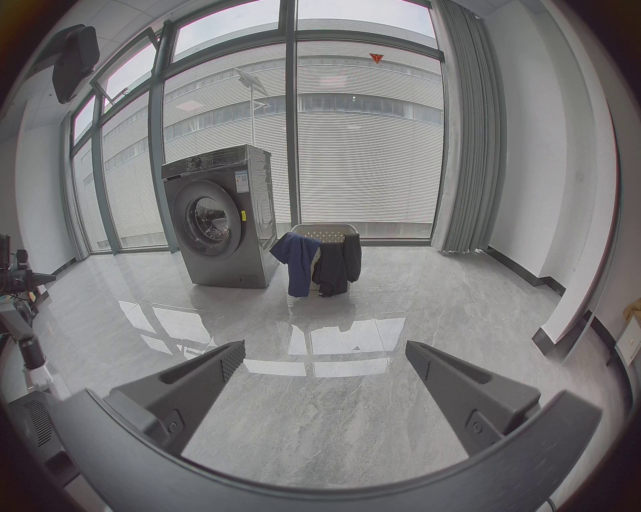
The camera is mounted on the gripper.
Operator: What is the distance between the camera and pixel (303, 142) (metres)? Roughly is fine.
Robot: That's 1.4 meters.
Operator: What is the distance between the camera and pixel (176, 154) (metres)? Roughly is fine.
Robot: That's 1.3 meters.
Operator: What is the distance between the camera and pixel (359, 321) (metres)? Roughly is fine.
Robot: That's 0.8 meters.
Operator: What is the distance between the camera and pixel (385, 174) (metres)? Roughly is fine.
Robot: That's 1.5 meters.
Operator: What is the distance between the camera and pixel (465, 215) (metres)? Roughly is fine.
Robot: That's 1.3 meters.
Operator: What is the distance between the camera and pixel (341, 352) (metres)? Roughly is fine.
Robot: That's 0.7 meters.
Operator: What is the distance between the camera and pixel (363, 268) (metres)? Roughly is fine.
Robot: Somewhere near 1.3 meters.
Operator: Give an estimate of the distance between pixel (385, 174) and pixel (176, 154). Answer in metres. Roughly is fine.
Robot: 2.1 meters
